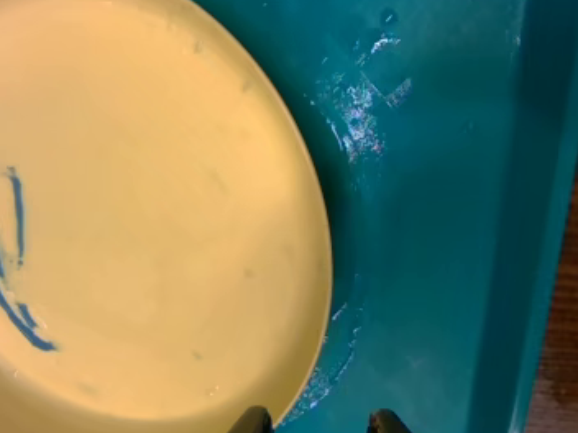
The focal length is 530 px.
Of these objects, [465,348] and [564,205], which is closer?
[564,205]

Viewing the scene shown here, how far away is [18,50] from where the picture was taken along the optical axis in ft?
0.63

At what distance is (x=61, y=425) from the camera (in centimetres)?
22.3

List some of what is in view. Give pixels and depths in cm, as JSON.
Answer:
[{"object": "turquoise tray", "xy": [455, 195], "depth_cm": 16.3}]

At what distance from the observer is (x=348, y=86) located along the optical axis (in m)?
0.17

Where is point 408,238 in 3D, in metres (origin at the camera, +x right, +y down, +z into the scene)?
(0.039, 0.007, 0.170)

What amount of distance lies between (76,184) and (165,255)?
4.2 cm

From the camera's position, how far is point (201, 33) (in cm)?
17.1

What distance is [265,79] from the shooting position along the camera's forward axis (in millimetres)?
166

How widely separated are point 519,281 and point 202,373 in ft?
0.39

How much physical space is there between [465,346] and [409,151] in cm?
6.7

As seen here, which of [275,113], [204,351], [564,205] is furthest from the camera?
[204,351]

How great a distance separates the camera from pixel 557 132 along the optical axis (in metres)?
0.14

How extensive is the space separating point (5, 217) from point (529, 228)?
19.0cm

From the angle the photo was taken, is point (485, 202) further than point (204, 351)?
No

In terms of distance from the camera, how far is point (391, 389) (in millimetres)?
184

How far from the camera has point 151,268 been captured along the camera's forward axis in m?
0.20

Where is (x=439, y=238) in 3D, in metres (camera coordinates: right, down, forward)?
(0.048, 0.007, 0.167)
